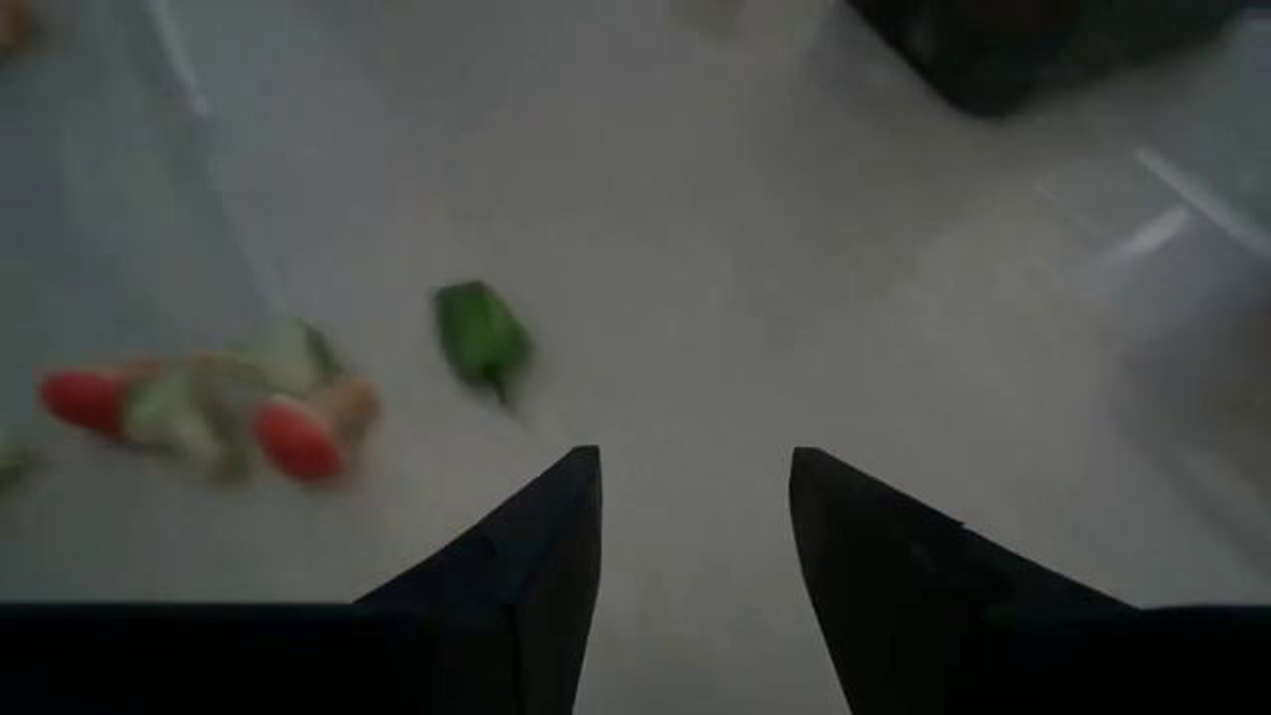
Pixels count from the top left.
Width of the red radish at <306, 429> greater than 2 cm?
yep
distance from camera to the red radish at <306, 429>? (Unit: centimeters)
From where the picture was taken, the red radish at <306, 429> is about 19.1 cm away.
